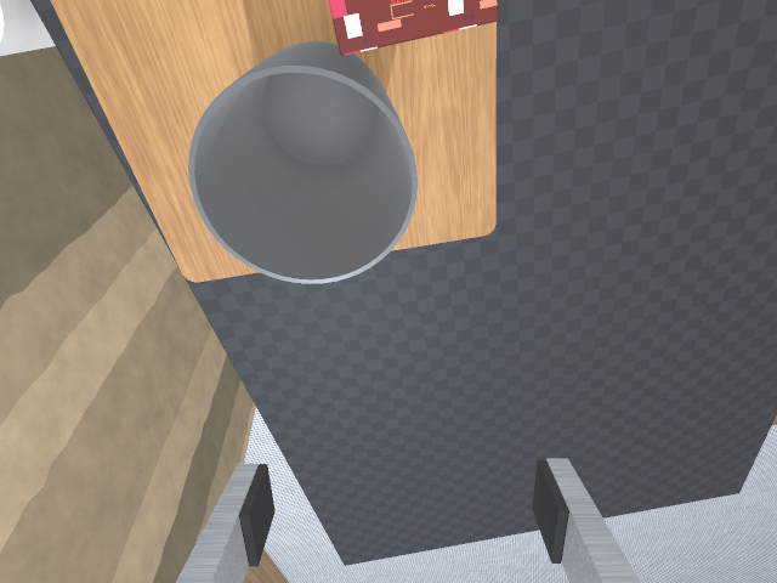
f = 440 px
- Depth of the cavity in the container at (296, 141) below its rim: 21.1 cm
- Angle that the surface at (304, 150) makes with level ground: 0 deg
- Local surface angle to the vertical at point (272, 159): 3 deg
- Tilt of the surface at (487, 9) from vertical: 90 deg
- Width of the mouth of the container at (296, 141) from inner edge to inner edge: 12.2 cm
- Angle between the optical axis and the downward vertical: 34 deg
